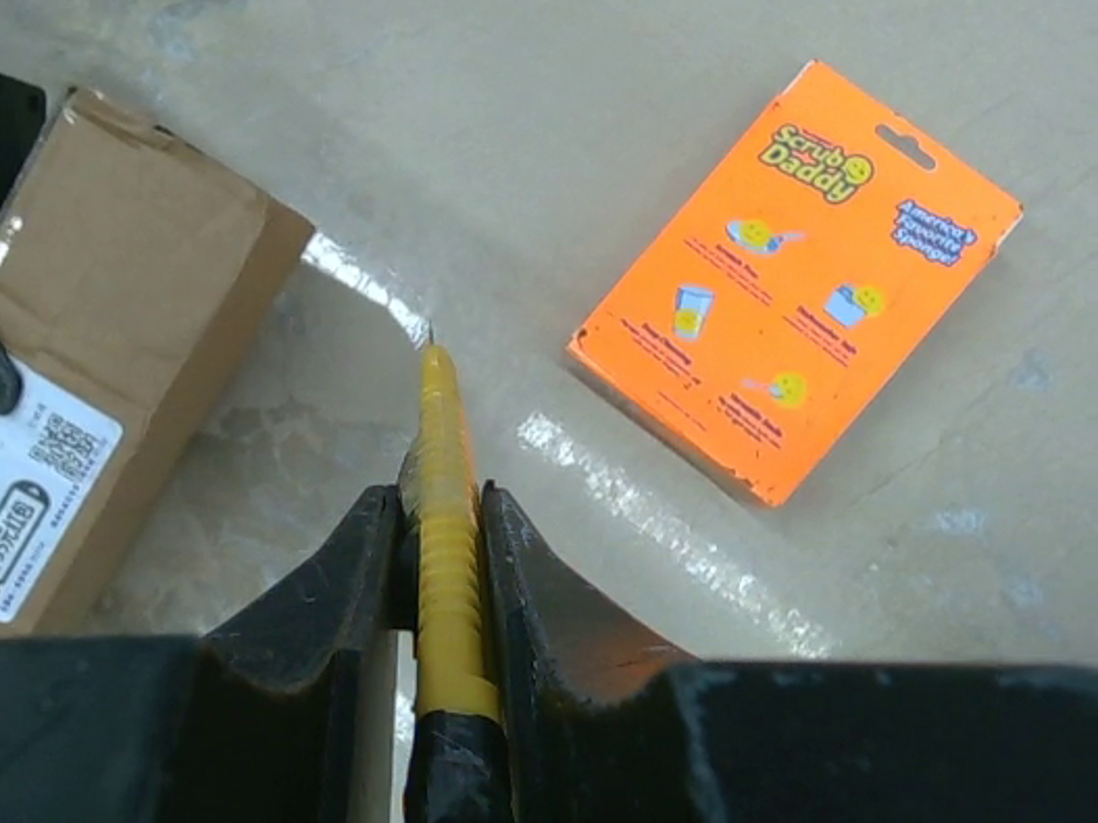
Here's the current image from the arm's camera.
<question>From the viewpoint of someone looking out from the camera, is the orange box at (794, 282) on their left or right?
[a] left
[b] right</question>
<answer>b</answer>
<question>Which half of the frame is the worse place to drop a tool that must not touch the orange box at (794, 282), right or left?
[a] left
[b] right</question>
<answer>b</answer>
